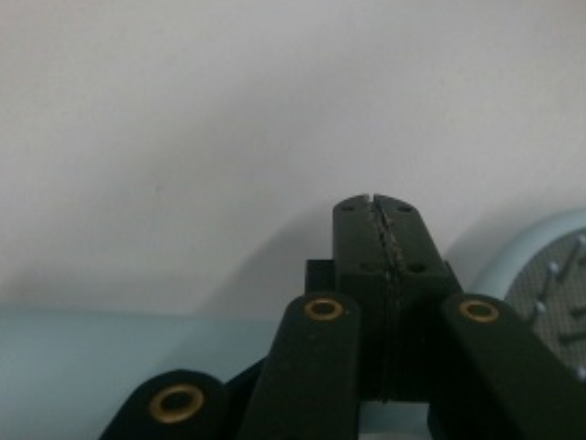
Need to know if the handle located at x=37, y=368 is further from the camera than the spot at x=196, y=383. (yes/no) yes
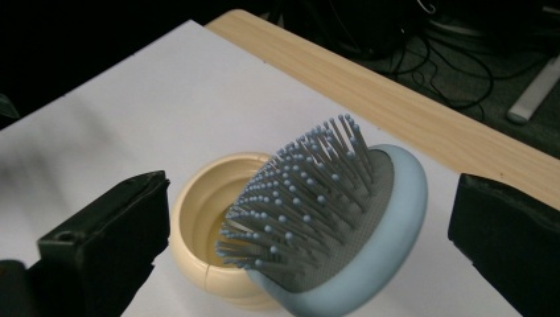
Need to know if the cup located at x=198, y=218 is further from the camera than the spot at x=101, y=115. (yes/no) no
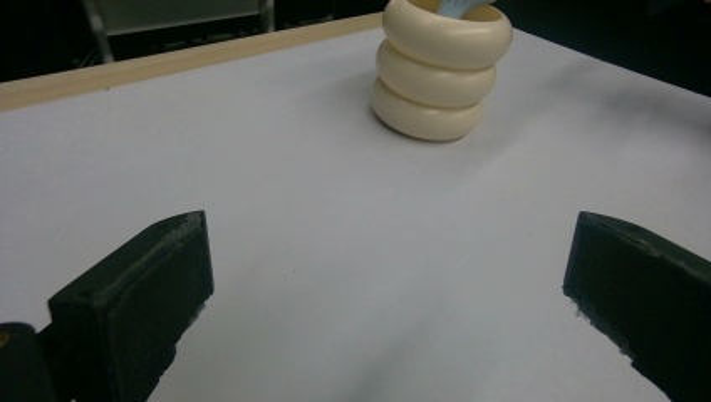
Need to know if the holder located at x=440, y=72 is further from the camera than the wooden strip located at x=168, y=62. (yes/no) no
